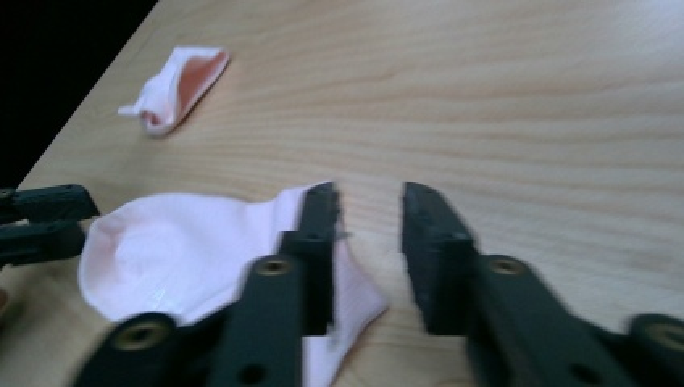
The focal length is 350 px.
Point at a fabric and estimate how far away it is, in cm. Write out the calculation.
Location: (175, 89)
Endpoints: (143, 123), (212, 47)
Size in the image = √((212 − 143)² + (123 − 47)²) = 103 px
True size ≈ 8.2 cm
Depth = focal length × true size / size in the image = 350 × 8.2 / 103 = 27.9 cm
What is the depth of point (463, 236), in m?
0.070
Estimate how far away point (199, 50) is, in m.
0.300
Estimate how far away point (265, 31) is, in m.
0.279
